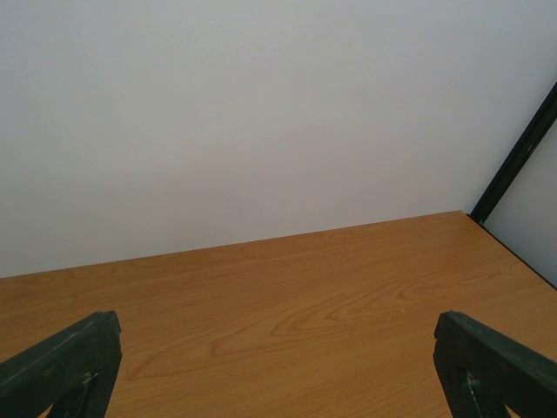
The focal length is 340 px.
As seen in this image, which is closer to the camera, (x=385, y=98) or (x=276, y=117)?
(x=276, y=117)

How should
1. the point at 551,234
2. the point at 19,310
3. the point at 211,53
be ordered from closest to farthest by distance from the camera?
the point at 211,53 < the point at 19,310 < the point at 551,234

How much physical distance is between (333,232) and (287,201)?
0.506 ft

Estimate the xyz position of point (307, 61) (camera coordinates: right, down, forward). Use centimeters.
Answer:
(4.4, -20.3, 45.9)

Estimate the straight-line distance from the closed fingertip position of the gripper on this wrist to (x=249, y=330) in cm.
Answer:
43.5

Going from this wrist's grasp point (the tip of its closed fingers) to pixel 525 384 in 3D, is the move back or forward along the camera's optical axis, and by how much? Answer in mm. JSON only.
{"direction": "back", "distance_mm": 34}

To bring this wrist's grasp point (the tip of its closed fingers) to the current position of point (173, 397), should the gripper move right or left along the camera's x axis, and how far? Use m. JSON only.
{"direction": "left", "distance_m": 0.125}

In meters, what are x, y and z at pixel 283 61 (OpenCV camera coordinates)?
(0.011, -0.197, 0.447)

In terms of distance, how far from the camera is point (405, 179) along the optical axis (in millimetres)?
701

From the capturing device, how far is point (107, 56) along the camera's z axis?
0.374 m

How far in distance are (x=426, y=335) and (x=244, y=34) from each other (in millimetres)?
518

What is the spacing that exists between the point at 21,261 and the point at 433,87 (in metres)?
0.708

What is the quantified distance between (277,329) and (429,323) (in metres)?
0.260

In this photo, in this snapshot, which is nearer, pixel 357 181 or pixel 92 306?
pixel 92 306

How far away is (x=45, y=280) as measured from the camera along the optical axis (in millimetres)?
516

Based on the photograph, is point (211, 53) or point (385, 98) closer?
point (211, 53)

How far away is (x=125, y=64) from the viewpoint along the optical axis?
38.6 centimetres

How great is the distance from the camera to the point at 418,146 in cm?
64.9

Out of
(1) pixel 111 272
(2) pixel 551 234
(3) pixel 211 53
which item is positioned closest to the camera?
(3) pixel 211 53

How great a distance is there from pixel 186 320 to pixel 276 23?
0.422 m

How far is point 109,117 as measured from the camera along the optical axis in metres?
0.417

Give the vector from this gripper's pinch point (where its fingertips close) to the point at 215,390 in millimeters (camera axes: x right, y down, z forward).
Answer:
(-77, 194, 334)

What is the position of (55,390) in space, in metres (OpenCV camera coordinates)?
(-0.045, 0.037, 0.069)

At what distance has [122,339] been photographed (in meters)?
0.462

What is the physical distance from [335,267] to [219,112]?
350mm

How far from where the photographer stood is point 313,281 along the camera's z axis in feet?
1.968

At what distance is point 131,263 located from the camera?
570 millimetres
